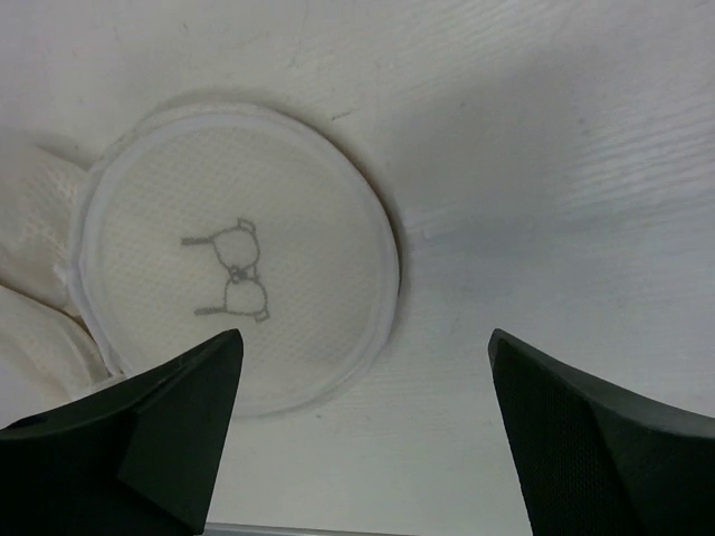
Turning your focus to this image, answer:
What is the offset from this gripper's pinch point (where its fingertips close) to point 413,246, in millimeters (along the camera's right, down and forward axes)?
(24, -31, 57)

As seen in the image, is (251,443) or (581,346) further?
(251,443)

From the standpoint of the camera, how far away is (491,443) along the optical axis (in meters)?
0.244

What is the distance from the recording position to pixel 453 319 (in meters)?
0.216

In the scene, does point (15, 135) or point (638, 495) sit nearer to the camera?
point (638, 495)

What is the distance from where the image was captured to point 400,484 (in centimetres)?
28.2

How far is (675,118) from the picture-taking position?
0.153 meters

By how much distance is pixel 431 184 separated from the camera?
7.50 inches

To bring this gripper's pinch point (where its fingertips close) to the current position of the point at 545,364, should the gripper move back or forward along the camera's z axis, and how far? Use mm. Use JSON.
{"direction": "back", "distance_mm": 41}

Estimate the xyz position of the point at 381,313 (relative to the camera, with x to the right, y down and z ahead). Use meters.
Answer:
(0.008, 0.019, 0.225)

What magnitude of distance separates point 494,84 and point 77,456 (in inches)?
6.67

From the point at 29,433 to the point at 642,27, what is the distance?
194mm

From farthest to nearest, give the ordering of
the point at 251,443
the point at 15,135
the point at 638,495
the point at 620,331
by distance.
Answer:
the point at 251,443, the point at 15,135, the point at 620,331, the point at 638,495

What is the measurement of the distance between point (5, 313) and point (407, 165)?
219mm

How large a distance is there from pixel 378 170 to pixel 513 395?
11.5 cm

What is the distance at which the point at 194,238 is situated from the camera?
0.233 metres

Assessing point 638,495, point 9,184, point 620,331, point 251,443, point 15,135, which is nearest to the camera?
point 638,495

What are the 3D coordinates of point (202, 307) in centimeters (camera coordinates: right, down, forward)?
(-9.1, 1.8, 24.4)

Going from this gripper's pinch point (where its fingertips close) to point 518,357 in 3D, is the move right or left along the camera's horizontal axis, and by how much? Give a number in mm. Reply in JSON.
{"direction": "right", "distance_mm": 42}

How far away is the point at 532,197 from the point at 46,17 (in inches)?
9.72

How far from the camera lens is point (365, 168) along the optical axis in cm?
19.7

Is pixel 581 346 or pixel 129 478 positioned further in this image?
pixel 581 346

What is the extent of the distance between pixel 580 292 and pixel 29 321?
0.892ft

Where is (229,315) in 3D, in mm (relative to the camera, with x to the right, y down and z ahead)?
(-77, 23, 247)

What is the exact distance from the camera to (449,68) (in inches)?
6.65

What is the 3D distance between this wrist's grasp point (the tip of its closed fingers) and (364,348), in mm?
90

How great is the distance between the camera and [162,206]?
0.229 metres
